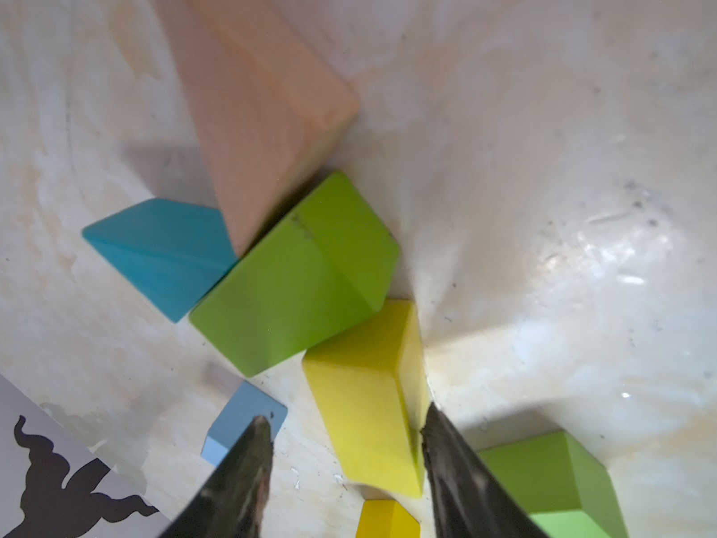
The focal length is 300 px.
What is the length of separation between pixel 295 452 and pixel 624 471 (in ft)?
0.53

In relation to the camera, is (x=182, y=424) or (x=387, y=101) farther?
(x=182, y=424)

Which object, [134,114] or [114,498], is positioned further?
[114,498]

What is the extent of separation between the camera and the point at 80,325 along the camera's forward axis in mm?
201

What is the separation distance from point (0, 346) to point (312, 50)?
0.43m

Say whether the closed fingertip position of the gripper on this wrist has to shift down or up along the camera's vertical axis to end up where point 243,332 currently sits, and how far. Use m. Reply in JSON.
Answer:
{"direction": "up", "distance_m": 0.030}

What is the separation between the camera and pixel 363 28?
6.8 centimetres

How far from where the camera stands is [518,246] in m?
0.08

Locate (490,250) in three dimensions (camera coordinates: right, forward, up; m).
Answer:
(0.037, 0.086, 0.005)

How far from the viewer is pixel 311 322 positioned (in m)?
0.08

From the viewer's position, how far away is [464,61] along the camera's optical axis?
0.07m

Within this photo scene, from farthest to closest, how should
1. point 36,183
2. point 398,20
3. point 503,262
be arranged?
point 36,183
point 503,262
point 398,20

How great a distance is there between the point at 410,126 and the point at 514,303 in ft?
0.19

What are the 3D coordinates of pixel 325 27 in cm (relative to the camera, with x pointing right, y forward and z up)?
(-0.8, 7.0, 5.4)

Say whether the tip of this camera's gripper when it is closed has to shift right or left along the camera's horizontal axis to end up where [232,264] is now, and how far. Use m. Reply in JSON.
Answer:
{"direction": "left", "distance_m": 0.031}

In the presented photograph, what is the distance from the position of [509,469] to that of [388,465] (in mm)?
45

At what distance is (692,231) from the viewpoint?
0.07 metres

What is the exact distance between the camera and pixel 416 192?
0.08 m

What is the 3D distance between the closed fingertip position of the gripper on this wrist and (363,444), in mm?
10

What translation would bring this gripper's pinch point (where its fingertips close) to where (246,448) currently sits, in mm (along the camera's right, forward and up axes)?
(-26, -17, 4)

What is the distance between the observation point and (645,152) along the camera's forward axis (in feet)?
0.21

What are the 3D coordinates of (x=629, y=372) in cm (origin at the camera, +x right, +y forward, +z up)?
(7.9, 9.2, -2.8)

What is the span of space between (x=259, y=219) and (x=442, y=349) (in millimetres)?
76

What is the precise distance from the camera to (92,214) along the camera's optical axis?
0.14m

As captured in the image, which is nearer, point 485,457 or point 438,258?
point 438,258

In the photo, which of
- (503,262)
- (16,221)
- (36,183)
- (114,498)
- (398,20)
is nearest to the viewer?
(398,20)

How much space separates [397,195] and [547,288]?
0.159ft
